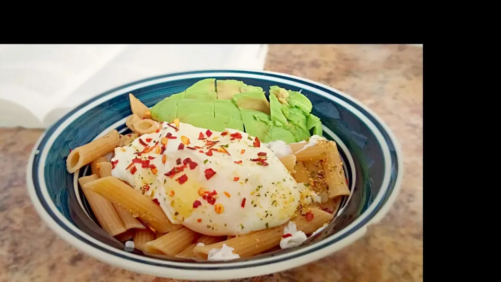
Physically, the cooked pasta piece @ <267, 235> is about 2 inches in length.
